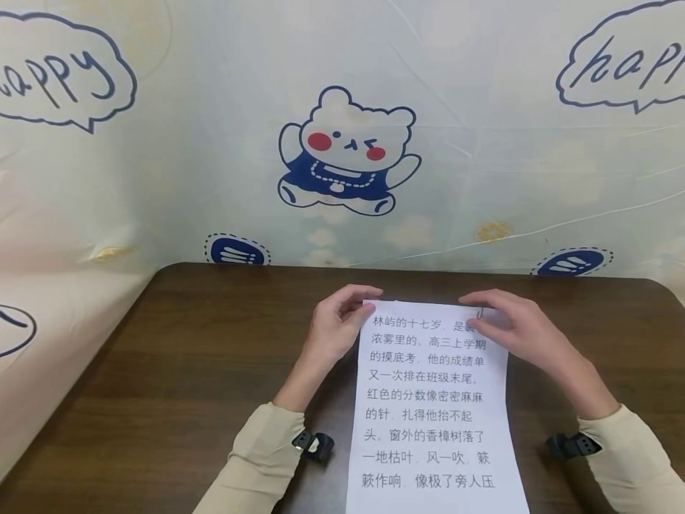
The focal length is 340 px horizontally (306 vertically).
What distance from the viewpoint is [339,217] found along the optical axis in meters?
0.548

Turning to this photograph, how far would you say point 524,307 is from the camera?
0.373m

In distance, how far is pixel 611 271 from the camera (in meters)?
0.593

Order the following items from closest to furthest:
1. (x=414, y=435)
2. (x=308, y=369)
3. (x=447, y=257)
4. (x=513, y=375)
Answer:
(x=308, y=369) < (x=414, y=435) < (x=513, y=375) < (x=447, y=257)

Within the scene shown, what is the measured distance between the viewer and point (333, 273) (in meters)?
0.700

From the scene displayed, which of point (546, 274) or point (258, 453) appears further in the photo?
point (546, 274)

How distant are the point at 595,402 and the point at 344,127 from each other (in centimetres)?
44.0

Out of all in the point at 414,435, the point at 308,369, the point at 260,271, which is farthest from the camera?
the point at 260,271

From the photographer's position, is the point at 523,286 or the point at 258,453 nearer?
the point at 258,453

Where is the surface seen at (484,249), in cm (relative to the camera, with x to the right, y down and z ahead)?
(25.5, -1.6, 57.7)

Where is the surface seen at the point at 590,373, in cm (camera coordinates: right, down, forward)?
(27.2, 14.4, 33.6)

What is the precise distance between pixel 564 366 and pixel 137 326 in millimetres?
639

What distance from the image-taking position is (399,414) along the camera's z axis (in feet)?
1.456

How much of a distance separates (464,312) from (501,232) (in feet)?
0.581

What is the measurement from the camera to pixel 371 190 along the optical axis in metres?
0.490

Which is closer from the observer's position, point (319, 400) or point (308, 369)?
point (308, 369)

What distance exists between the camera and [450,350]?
45.8cm

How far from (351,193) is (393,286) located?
0.848 feet

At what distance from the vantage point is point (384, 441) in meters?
0.427

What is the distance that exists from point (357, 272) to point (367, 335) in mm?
248

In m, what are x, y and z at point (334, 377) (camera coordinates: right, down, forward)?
(-0.012, 0.213, 0.543)

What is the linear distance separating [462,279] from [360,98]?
0.446m

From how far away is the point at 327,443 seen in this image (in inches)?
15.71
